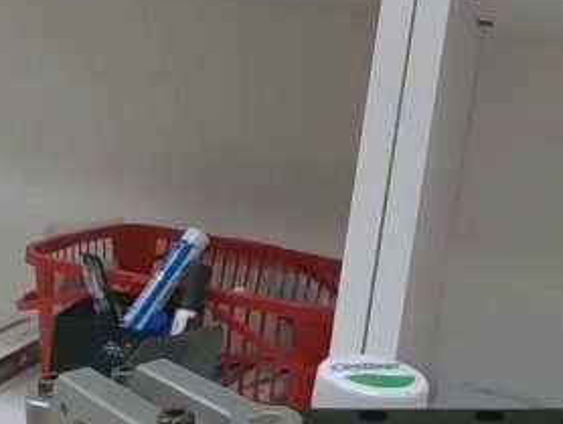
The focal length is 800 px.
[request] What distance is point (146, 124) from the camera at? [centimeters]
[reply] Roughly 73.7 centimeters from the viewpoint.
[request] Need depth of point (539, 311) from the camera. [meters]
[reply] Its depth is about 0.647 meters.
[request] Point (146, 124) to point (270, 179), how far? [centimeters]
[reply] roughly 12.7 centimeters
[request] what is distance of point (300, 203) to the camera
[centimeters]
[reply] Close to 70.1 centimeters.
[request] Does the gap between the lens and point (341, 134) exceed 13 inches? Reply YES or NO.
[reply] YES.
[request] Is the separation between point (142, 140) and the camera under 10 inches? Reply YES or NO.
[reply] NO.
